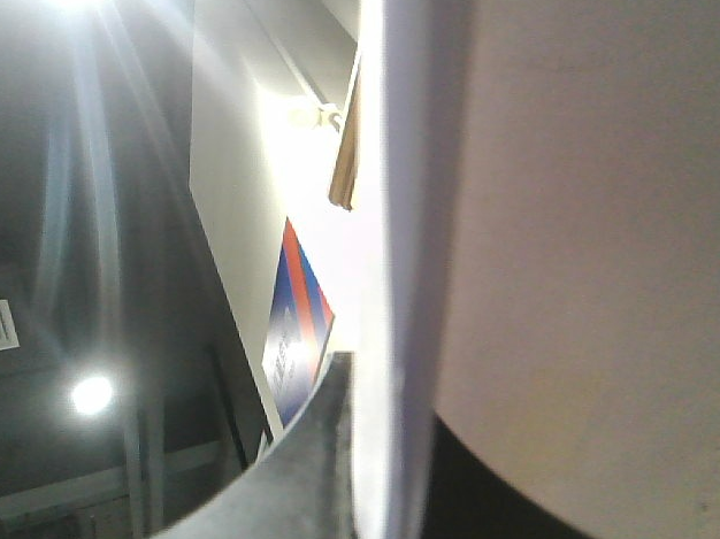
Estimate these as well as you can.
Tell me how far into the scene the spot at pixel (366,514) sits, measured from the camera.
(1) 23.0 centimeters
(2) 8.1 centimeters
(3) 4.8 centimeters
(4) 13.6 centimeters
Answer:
(2)
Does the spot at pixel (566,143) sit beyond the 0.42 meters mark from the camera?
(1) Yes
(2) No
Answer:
(2)
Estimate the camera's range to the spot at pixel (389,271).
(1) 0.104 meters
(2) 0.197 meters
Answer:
(2)
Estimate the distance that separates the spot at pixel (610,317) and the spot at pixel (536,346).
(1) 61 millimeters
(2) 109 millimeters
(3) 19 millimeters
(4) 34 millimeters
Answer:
(4)
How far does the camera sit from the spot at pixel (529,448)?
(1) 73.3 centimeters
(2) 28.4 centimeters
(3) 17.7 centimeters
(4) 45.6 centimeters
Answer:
(2)
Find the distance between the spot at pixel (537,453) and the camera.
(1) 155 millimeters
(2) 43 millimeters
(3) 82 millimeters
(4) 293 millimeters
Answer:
(4)
